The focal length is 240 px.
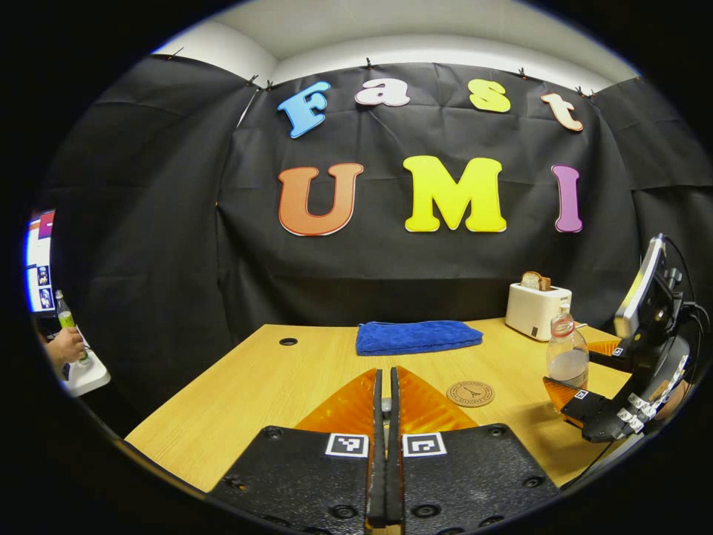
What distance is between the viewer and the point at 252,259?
0.80 metres

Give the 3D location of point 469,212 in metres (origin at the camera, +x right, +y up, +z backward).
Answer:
(0.361, 0.207, -0.686)

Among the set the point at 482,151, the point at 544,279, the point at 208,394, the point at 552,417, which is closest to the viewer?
the point at 552,417

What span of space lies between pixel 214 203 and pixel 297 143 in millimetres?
415

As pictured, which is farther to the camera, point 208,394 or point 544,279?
point 544,279

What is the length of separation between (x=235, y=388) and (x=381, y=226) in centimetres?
64.4

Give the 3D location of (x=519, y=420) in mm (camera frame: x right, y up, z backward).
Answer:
(247, -279, -233)

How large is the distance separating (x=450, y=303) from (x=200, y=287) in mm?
862

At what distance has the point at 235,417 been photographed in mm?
276

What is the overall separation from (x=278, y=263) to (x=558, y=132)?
125.4cm

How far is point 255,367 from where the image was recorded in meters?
0.47

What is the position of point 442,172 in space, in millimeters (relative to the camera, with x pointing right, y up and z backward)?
(275, 362, -695)

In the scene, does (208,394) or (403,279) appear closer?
(208,394)

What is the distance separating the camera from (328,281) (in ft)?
2.49

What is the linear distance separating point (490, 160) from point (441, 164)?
18.6 cm

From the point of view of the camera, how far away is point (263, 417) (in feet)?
0.96

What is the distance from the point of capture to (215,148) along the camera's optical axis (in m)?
0.72

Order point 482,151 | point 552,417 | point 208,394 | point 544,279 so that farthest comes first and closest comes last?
point 482,151
point 544,279
point 208,394
point 552,417

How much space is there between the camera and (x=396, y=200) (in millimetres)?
735

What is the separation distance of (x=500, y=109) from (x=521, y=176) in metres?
0.38

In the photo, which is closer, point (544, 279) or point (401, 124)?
point (544, 279)

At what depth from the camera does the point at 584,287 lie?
586 mm

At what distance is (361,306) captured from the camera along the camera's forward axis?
754 millimetres
